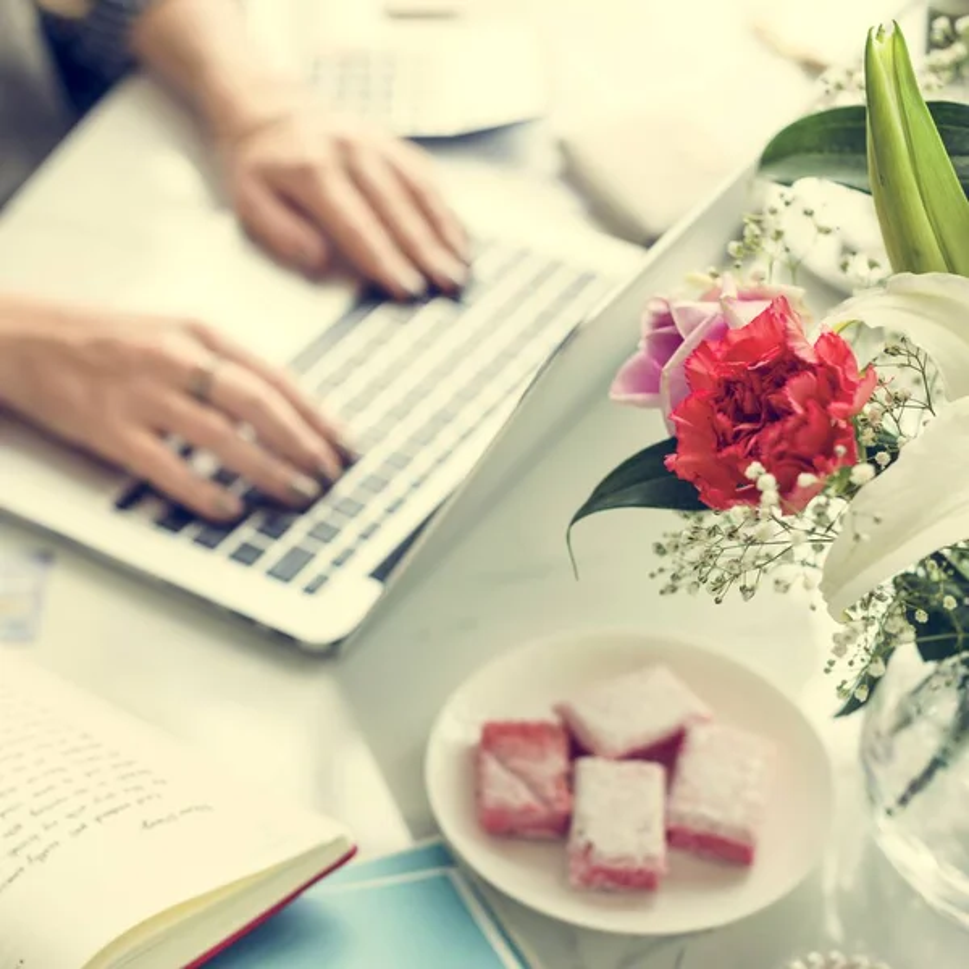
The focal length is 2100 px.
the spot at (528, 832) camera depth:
89 centimeters
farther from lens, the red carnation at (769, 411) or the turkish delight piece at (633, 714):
the turkish delight piece
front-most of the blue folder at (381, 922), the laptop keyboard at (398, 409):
the blue folder
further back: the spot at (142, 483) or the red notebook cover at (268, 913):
the spot at (142, 483)
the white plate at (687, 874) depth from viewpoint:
88 centimeters
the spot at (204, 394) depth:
104 centimeters
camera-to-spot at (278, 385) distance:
104 centimeters
